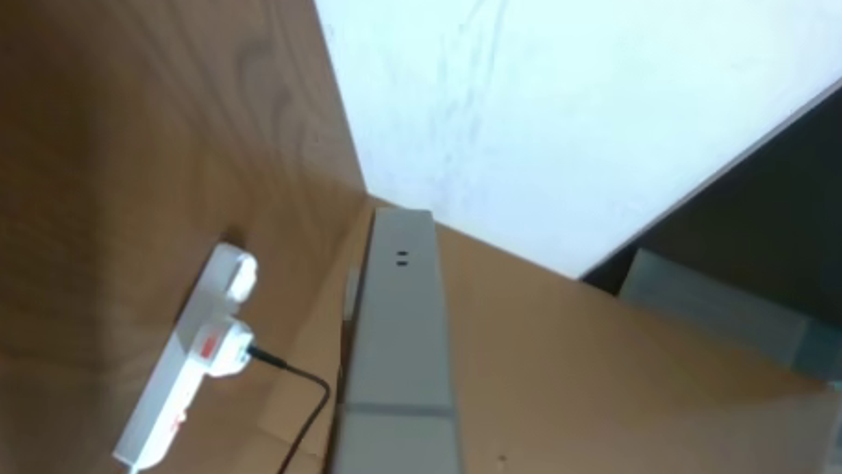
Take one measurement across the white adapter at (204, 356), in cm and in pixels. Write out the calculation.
True size ≈ 20.9 cm
Edges: (149, 467), (254, 257)
Size in pixels = sqrt((254 - 149)^2 + (467 - 257)^2) = 235 px
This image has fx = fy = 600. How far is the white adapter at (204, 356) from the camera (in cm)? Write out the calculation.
Distance from the camera = focal length * true size / size in pixels = 600 * 20.9 / 235 = 53.4 cm
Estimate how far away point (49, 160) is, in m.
0.296
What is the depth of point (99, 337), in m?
0.411
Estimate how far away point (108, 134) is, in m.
0.329
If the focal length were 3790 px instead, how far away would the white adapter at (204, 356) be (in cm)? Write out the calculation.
Distance from the camera = focal length * true size / size in pixels = 3790 * 20.9 / 235 = 337.1 cm
